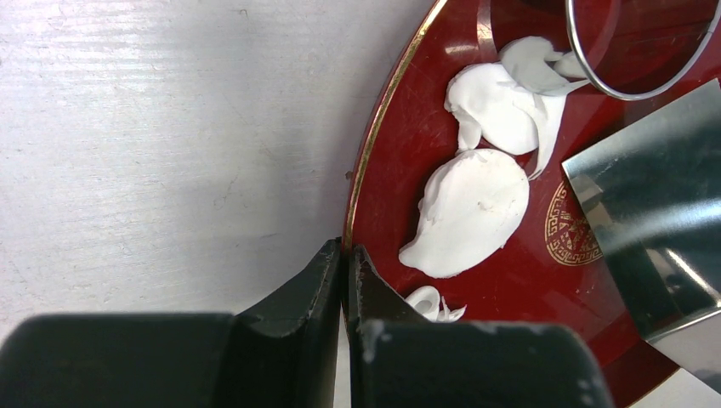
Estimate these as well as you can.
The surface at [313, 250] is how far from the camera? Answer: 155 millimeters.
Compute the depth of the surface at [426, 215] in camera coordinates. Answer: 152 millimeters.
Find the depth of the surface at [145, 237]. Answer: 131 millimeters.
